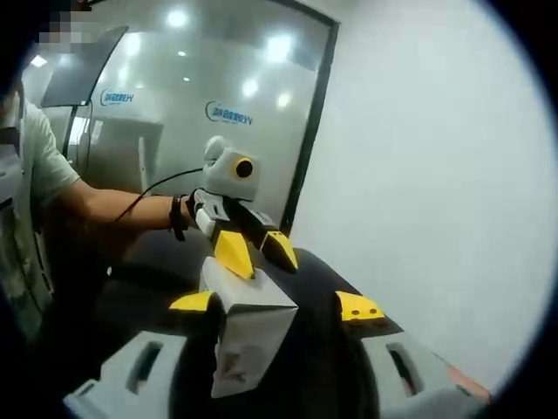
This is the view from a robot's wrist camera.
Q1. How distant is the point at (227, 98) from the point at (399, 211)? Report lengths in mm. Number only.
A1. 876

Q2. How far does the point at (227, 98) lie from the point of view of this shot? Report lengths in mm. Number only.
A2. 770

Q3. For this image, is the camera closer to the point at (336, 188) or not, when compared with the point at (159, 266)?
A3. no

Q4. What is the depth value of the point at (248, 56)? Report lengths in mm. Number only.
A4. 729

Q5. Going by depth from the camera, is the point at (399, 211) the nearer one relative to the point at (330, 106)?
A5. yes

